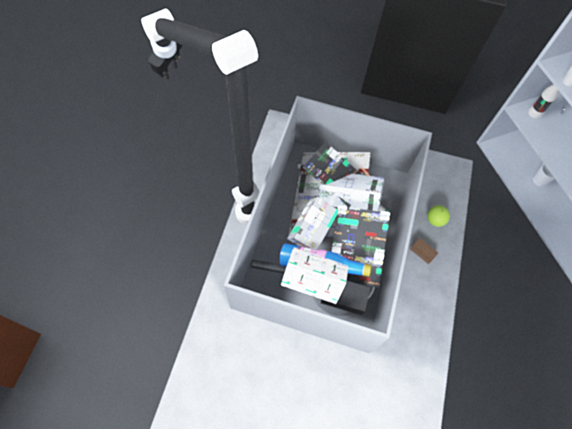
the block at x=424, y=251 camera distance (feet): 4
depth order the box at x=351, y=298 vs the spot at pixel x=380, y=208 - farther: spot at pixel x=380, y=208
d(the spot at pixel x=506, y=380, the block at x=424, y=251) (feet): 3
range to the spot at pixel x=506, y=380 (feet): 6
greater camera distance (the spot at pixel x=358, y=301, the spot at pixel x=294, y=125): spot at pixel x=294, y=125
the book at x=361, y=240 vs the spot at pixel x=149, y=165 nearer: book at x=361, y=240
